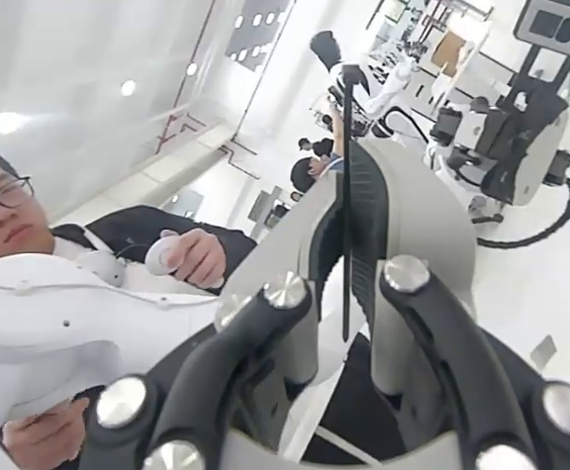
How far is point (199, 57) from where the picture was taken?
7556mm.

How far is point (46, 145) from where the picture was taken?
6172mm.

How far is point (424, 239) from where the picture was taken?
97mm.

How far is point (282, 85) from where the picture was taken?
7800mm.

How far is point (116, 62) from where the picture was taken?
6223mm.

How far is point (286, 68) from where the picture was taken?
7659mm.

